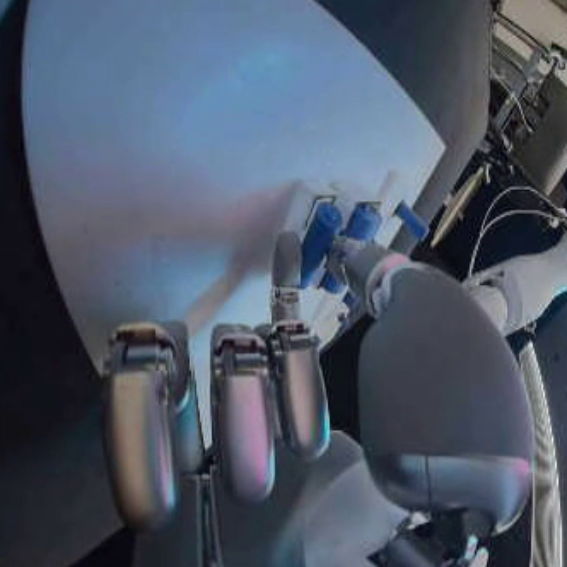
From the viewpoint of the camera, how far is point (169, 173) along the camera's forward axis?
0.238 ft

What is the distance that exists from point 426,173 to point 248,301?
265mm

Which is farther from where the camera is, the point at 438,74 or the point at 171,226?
the point at 438,74

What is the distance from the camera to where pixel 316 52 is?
2.98 inches

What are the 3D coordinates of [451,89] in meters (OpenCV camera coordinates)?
(0.163, -0.166, 0.164)

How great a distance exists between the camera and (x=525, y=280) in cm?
25.9

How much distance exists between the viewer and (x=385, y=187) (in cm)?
19.0

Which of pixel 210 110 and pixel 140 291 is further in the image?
pixel 140 291

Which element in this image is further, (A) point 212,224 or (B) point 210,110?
(A) point 212,224

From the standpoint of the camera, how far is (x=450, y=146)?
0.882 feet

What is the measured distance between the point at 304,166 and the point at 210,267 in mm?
62

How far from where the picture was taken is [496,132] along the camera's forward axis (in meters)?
0.503

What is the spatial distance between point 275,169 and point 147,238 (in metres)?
0.059

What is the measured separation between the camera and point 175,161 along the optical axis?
0.071 metres

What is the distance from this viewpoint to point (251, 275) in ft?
0.460

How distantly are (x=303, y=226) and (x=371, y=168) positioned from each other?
74mm

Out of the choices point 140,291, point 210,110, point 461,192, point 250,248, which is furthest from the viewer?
point 461,192

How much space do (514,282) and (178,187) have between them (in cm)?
47.8

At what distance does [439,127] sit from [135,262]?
291 mm

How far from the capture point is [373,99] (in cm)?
11.1

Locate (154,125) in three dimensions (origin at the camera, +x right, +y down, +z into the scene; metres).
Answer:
(-0.040, -0.038, 0.060)

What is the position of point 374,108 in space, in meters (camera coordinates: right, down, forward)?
(0.051, -0.086, 0.117)

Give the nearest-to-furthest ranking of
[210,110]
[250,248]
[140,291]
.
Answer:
[210,110] < [140,291] < [250,248]
